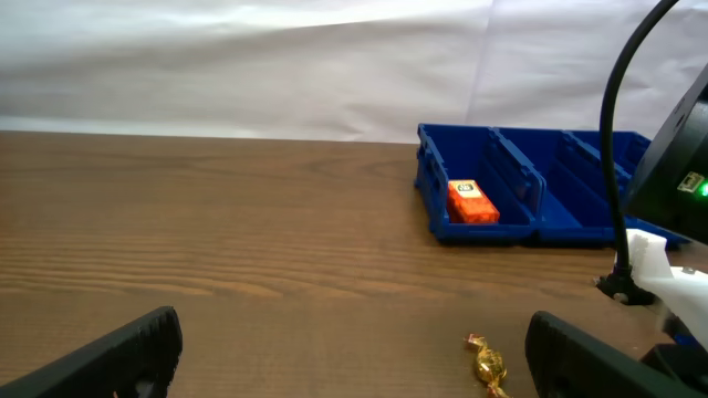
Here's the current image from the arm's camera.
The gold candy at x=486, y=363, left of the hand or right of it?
right

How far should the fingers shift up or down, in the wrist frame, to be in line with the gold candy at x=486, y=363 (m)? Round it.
0.15 meters down

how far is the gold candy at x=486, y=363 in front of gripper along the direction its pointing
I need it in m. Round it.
0.11 meters

